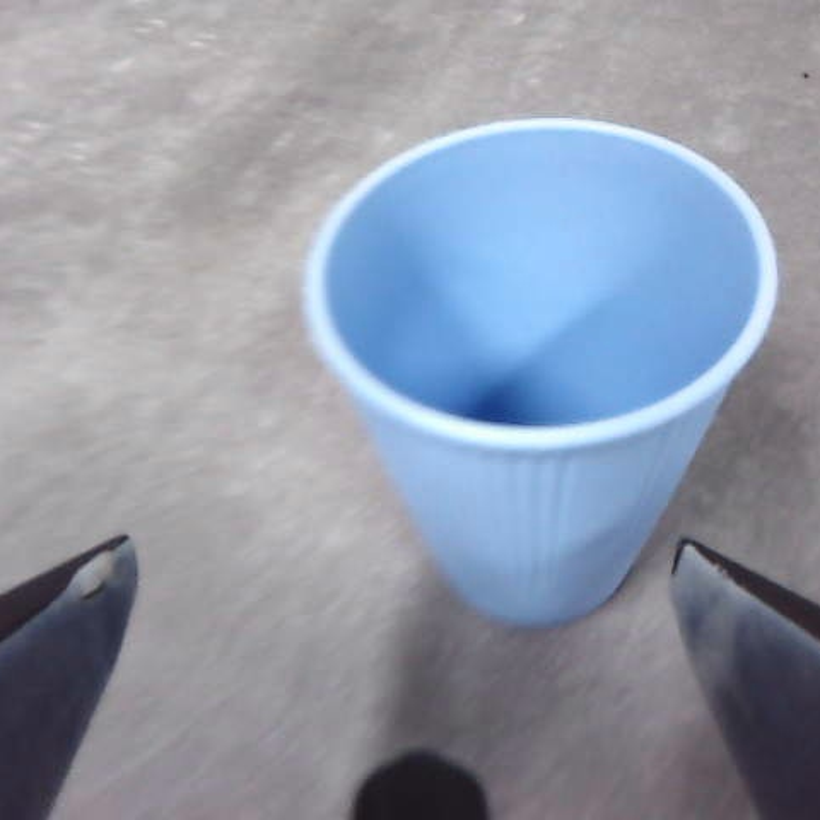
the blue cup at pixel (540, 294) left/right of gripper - right
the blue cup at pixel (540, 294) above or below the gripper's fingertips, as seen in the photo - above
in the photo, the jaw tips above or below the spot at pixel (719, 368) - below
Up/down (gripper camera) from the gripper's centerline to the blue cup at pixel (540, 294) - up
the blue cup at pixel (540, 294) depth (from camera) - 189 millimeters
